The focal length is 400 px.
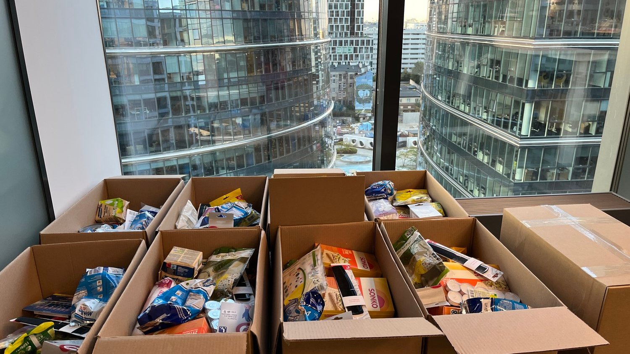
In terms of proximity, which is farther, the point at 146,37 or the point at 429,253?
the point at 146,37

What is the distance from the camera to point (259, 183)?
2014 millimetres

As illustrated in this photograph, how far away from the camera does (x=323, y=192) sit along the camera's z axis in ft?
4.92

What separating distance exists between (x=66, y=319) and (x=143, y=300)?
0.81 feet

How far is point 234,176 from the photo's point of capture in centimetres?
225

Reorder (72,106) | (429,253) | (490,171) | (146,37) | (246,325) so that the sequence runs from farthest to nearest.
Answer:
(490,171) > (146,37) > (72,106) > (429,253) > (246,325)

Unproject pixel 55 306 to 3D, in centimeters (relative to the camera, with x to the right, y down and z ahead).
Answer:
(-86, 43, 133)

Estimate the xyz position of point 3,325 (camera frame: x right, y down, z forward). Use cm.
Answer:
(-95, 45, 123)

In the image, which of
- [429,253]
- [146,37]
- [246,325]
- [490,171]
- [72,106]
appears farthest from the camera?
[490,171]

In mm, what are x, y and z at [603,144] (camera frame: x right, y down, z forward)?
(1776, -202, 2467)

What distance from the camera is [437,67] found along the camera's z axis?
7.61ft

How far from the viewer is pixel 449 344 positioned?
3.33ft

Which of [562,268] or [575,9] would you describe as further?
[575,9]

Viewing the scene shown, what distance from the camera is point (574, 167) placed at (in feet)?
8.29

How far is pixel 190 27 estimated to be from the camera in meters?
2.10

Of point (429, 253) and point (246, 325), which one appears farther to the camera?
point (429, 253)

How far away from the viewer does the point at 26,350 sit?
1072 mm

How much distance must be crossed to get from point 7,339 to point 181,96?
55.2 inches

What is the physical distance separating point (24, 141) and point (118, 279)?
64 cm

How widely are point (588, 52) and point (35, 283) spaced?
9.53 ft

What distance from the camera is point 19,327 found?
1278mm

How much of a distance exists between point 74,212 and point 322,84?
1.42 m

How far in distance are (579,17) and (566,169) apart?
90 centimetres
